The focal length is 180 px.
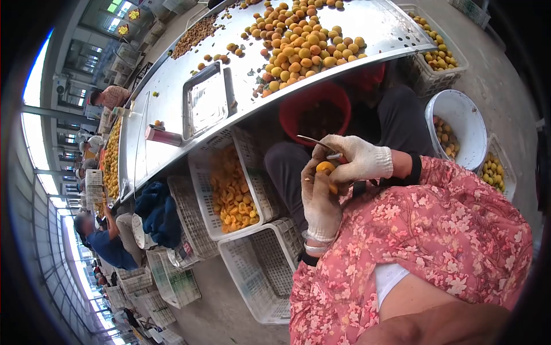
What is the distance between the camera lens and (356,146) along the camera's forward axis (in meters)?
0.264

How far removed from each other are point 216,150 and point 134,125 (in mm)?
894

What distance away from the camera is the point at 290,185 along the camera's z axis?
1.613ft

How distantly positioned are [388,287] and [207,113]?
2.657ft

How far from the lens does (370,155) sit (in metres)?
0.255

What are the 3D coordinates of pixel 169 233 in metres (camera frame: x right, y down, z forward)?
(-0.584, 0.318, 0.734)

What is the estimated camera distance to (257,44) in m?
0.628

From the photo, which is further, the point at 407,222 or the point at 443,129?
the point at 443,129

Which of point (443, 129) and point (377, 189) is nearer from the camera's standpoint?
point (377, 189)

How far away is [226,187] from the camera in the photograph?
859 millimetres

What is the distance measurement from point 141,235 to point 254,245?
3.475 feet

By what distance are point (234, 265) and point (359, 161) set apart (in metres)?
0.806

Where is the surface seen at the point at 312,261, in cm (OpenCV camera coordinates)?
(5.8, 17.2, 30.5)

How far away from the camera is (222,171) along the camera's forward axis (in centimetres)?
101.8

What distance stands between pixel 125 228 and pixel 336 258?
1.767 m

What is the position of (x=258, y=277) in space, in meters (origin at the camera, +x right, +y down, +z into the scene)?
(-0.138, 0.596, 0.862)

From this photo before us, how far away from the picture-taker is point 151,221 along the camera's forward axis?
71.6 cm

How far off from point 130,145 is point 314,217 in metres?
1.569

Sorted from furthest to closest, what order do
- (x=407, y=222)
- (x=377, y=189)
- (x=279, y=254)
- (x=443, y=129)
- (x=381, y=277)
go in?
1. (x=279, y=254)
2. (x=443, y=129)
3. (x=377, y=189)
4. (x=407, y=222)
5. (x=381, y=277)

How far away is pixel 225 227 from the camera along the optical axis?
2.927ft

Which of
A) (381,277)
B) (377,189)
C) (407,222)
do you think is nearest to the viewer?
(381,277)

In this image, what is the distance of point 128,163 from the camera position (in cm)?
107.4

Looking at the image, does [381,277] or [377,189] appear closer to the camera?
[381,277]
